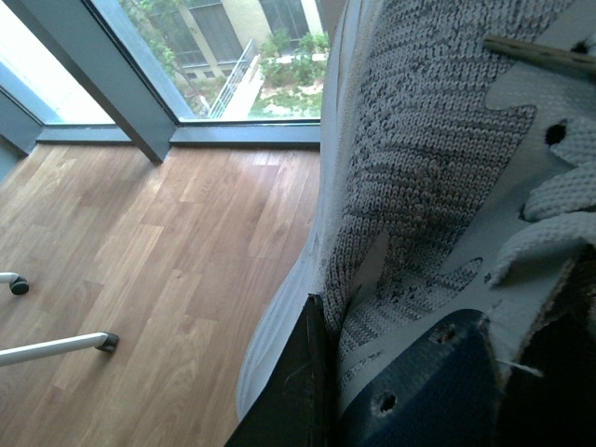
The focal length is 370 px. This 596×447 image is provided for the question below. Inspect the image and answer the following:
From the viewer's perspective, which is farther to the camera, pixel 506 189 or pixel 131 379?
pixel 131 379

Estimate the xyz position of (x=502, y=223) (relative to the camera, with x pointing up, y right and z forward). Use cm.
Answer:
(0.1, 4.0, 7.2)

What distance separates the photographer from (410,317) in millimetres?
78

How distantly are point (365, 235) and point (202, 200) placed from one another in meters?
1.123

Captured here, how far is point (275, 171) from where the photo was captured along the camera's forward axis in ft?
3.744

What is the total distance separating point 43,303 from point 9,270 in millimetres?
251

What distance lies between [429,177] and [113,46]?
4.002 ft

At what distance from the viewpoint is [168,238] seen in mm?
1111

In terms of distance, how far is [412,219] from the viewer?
0.082m

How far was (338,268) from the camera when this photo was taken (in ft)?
0.289

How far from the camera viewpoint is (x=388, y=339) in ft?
0.248

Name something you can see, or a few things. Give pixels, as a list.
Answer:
- window (233, 56)

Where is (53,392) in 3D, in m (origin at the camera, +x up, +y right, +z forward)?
(-0.415, -0.616, 0.927)

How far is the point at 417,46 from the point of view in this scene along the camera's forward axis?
3.29 inches

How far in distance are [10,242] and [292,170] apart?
3.505 ft

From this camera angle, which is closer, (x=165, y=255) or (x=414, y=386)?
(x=414, y=386)

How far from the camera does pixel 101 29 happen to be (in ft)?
3.284

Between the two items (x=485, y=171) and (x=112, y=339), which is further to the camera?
(x=112, y=339)
